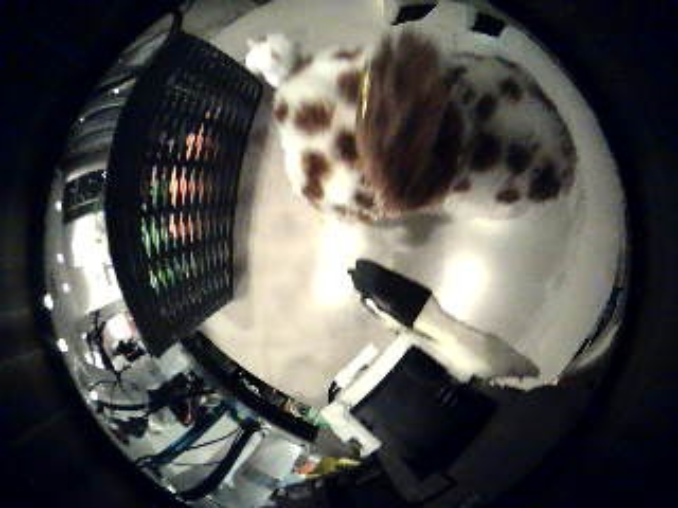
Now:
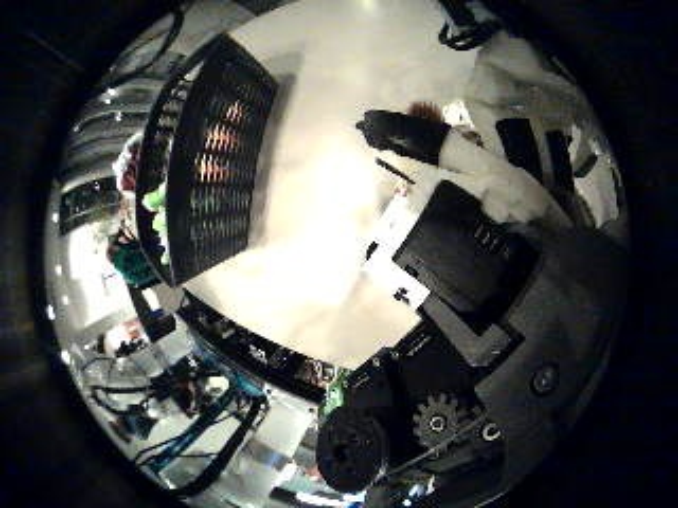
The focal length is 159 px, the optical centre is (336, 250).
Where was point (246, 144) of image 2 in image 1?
[218, 184]
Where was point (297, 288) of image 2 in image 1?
[290, 354]
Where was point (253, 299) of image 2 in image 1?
[244, 346]
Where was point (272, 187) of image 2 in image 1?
[255, 241]
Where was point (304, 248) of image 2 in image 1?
[296, 322]
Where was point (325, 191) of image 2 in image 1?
[324, 264]
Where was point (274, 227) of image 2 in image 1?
[261, 290]
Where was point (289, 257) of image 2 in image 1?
[279, 325]
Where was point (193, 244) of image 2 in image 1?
[168, 319]
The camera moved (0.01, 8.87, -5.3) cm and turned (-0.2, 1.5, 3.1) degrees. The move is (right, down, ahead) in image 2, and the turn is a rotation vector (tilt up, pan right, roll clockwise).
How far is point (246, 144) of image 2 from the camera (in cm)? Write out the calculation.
Same point in image 1: (218, 184)
Lens distortion: too large to triangulate
Depth ~ 18.1 cm
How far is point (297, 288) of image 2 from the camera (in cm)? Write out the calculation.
Same point in image 1: (290, 354)
Lens distortion: too large to triangulate
Depth ~ 24.7 cm
